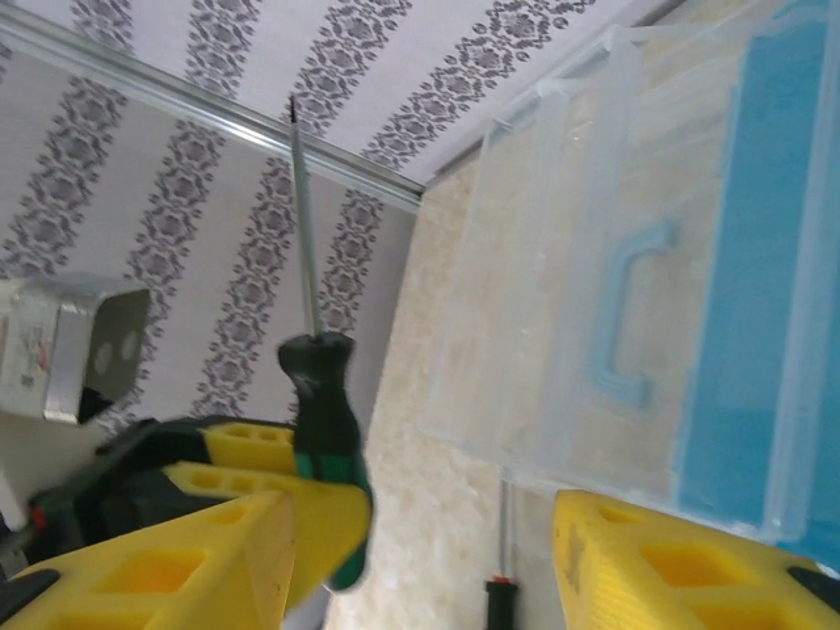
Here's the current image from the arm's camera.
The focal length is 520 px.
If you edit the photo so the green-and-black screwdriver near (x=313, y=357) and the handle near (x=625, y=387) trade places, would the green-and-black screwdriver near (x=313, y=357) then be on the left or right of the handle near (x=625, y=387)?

right

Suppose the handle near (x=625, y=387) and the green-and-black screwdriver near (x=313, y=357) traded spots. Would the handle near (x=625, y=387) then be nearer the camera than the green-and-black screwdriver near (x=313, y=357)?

yes

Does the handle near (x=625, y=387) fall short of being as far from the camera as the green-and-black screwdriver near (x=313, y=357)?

no

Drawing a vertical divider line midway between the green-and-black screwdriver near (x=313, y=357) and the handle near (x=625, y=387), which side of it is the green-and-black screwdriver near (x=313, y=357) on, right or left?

left

